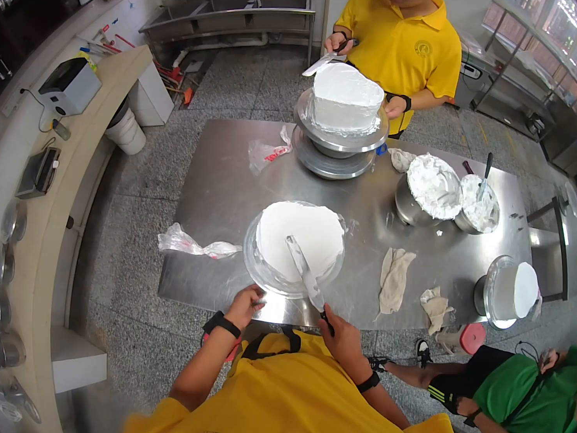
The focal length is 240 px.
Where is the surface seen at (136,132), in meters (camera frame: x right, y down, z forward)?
(-1.292, -0.710, 1.643)

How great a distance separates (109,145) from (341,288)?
2097 millimetres

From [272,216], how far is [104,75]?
1.686m

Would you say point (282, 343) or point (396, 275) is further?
point (396, 275)

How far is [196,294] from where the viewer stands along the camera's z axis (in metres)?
0.733

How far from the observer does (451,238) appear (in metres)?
0.835

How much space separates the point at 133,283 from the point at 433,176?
1.885 metres

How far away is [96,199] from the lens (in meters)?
1.586

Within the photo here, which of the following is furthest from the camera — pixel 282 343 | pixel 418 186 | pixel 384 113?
pixel 418 186

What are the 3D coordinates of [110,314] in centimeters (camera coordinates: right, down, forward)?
(-131.7, 74.4, 130.9)

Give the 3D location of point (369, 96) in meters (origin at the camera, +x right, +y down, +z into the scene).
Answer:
(0.214, -0.311, 0.545)

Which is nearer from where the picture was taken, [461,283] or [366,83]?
[366,83]

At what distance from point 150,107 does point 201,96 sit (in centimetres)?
54.5

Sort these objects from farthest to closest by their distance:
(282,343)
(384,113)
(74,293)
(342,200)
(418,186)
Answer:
1. (74,293)
2. (342,200)
3. (418,186)
4. (384,113)
5. (282,343)

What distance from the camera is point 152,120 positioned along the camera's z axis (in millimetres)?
1725

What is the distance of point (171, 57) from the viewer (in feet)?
6.533

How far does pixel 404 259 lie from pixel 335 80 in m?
0.612

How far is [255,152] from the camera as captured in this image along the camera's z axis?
84.1 centimetres

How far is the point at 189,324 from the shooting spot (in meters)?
1.361

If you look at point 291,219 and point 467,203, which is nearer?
point 291,219

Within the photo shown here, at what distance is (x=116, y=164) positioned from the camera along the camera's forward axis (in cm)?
167.8

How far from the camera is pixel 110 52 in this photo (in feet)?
3.971

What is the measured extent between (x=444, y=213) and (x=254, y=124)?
79.3 cm
